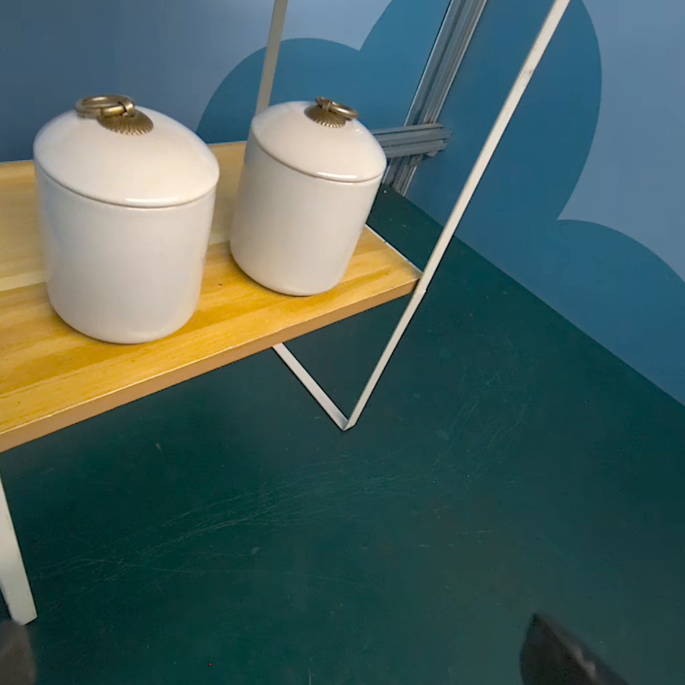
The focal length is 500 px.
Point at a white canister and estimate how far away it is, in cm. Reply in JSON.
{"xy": [127, 174], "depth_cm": 18.7}
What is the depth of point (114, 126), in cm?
19.3
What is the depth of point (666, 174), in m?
0.607
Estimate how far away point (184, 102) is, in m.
0.555
